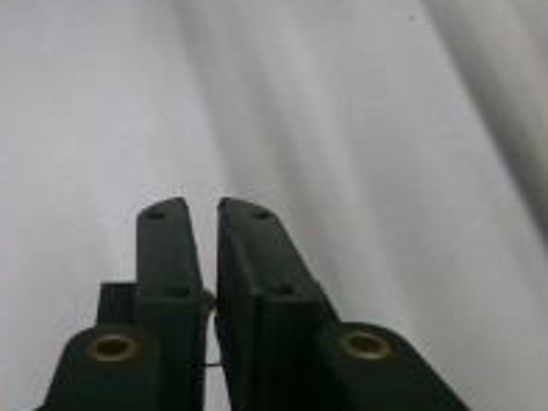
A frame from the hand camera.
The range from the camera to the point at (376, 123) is 17.5 centimetres.
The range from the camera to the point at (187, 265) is 8.6 centimetres.
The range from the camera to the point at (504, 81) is 18.6 centimetres.
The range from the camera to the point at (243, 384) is 8.4 centimetres.
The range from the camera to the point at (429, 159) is 17.3 centimetres.
